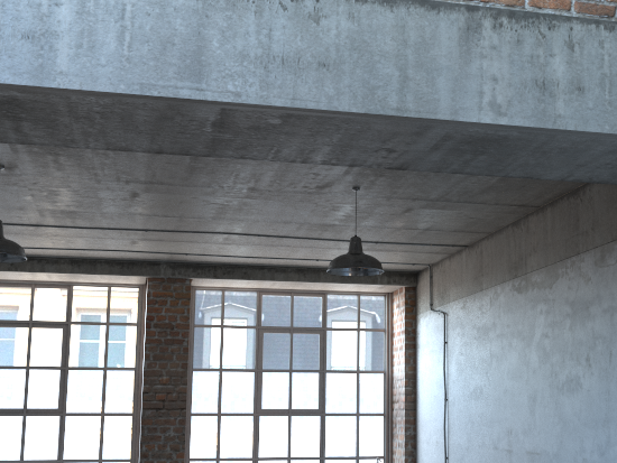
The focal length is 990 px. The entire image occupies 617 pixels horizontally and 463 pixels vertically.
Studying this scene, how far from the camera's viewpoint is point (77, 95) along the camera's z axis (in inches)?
198

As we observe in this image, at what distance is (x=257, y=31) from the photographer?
514 centimetres

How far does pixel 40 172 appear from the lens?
853 cm

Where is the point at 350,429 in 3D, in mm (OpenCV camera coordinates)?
(595, 2799, 14000)

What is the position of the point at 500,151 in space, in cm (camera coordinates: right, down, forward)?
(114, -47, 582)

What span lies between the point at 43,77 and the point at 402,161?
221 cm

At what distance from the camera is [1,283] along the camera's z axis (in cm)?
1357

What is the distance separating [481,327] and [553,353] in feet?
6.58

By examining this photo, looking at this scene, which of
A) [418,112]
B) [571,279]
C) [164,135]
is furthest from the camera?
[571,279]

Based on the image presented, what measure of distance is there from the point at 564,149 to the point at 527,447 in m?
4.58

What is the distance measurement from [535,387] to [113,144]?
204 inches

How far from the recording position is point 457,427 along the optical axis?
38.1 ft

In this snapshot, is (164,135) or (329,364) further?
(329,364)

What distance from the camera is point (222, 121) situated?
5380 mm

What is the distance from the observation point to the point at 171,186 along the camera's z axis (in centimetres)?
894

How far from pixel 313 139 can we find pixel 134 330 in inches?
340

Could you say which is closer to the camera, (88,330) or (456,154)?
(456,154)

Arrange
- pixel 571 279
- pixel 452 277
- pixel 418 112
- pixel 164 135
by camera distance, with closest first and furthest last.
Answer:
pixel 418 112, pixel 164 135, pixel 571 279, pixel 452 277

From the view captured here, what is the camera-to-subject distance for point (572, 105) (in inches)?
212

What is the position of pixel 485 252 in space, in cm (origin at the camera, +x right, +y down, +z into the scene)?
(197, 24, 1096)

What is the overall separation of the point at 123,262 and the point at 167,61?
8.27m

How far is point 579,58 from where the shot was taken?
544 centimetres
